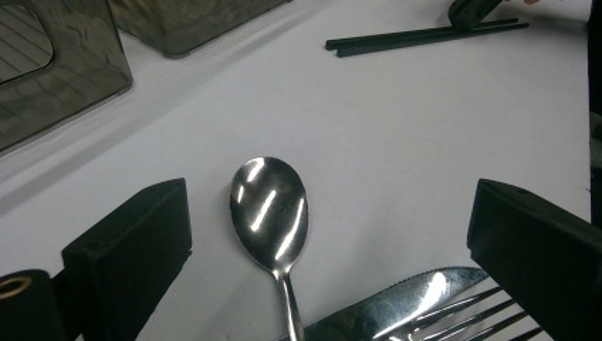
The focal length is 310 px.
Operator: Estimate how far from the lens the serrated steel knife at column 386, row 304 is. Give it in millimetres. A rough figure will do.
Robot: 123 mm
Operator: How far back from the lens is the shiny steel spoon at column 270, row 209 in millimetres? A rough figure will do.
Robot: 137 mm
Operator: distance between the shiny steel spoon at column 270, row 209 and the serrated steel knife at column 386, row 304 in millimetres? A rough figure will do.
Robot: 62 mm
Operator: Estimate the camera's range to the point at column 308, row 182. Give it in millimetres. A rough figure will do.
Robot: 161 mm
Operator: what is distance between the point at column 284, row 222 and the point at column 401, row 191
Give it in millimetres. A rough figure will do.
Robot: 69 mm
Operator: Give the depth of the point at column 401, row 191 relative to the camera. Give it in millimetres. A rough figure will do.
Robot: 166 mm
Operator: Figure out the depth difference between the point at column 528, row 125 and the closer point at column 506, row 267
Give it in millimetres. A rough figure will do.
Robot: 148 mm
Operator: I need to know: is the point at column 284, row 222 nearer the camera than the point at column 412, row 36 is?
Robot: yes
